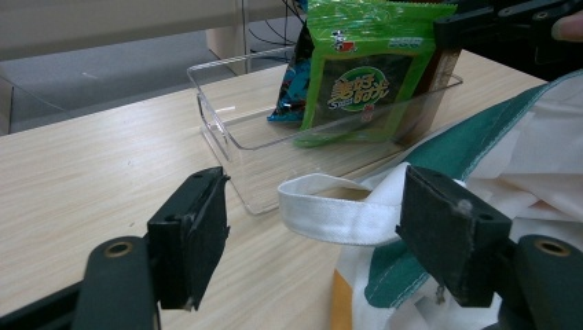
the bag handle located at (330, 212) depth estimate: 6.4 inches
estimated depth of the point at (212, 32): 74.9 inches
lens-to-point at (252, 83) distance: 14.3 inches
measured distance the point at (43, 74) to the bag handle located at (330, 212): 85.7 inches
closest to lens, the point at (43, 74) or the point at (547, 153): the point at (547, 153)
the point at (103, 83)–the point at (252, 83) distance: 66.9 inches
